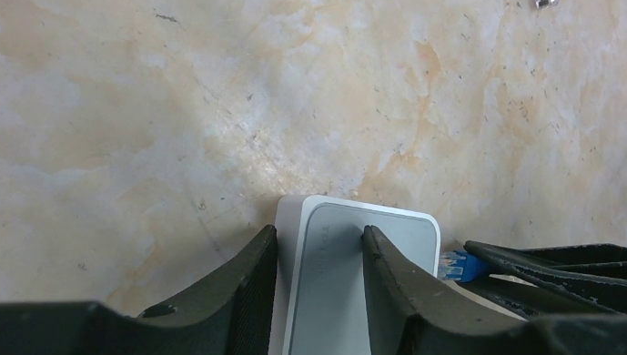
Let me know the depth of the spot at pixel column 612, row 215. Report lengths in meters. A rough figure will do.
Around 0.29 meters.
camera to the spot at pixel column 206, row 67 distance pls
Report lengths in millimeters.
Somewhere near 147 millimeters.
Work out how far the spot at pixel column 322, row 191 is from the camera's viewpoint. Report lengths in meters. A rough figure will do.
The depth is 0.17 meters.
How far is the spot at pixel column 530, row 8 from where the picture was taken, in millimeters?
It's 243 millimeters away.
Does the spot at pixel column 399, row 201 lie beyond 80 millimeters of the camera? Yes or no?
Yes.
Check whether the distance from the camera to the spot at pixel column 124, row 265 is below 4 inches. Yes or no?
No.
